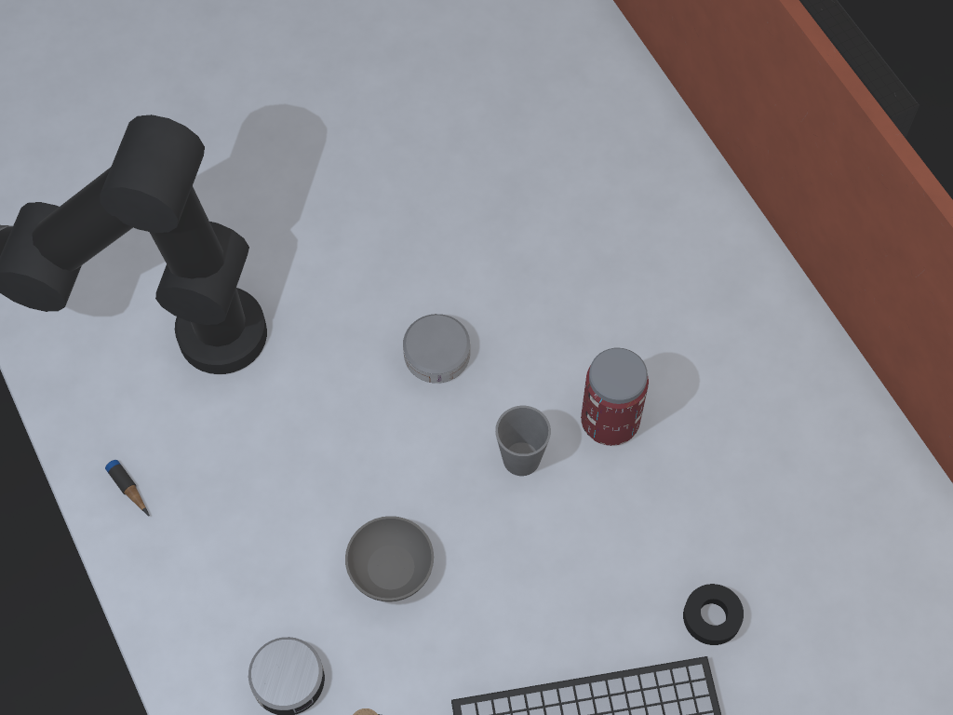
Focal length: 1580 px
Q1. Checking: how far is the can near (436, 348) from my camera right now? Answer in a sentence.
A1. The camera is 1.98 metres from the can near (436, 348).

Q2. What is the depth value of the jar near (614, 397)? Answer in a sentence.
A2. The depth is 1.84 metres.

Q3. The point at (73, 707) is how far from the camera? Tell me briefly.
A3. 2.71 metres.

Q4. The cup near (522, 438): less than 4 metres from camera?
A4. Yes

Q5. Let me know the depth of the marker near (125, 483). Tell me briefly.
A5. Looks like 1.92 metres.

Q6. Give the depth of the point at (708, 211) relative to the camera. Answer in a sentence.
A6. I'd estimate 2.11 metres.

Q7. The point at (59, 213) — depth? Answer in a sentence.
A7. It's 1.74 metres away.

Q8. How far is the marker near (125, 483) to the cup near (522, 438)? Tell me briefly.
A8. Somewhere around 0.49 metres.

